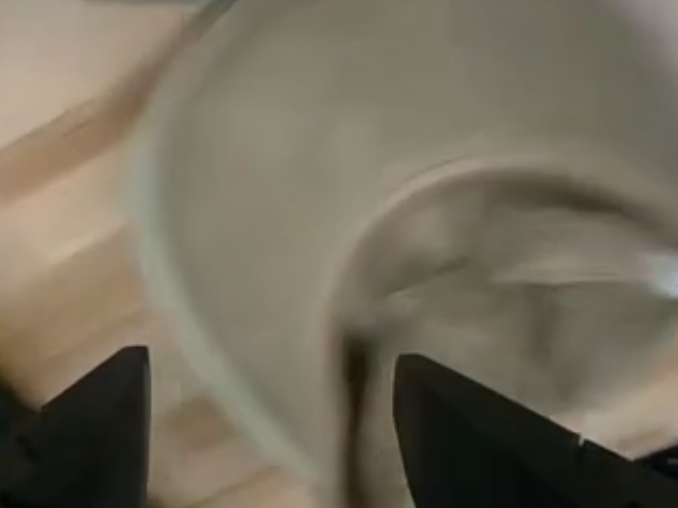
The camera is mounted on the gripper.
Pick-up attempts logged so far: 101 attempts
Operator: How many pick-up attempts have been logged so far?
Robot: 101 attempts have been logged so far.
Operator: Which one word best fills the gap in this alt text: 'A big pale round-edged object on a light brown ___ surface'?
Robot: Wooden
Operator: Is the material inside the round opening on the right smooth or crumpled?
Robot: Crumpled and uneven
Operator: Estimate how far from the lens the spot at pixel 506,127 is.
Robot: 22.4 cm
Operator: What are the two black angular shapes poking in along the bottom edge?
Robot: They are the jaws of the gripper.
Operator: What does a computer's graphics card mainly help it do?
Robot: Draw images on screen
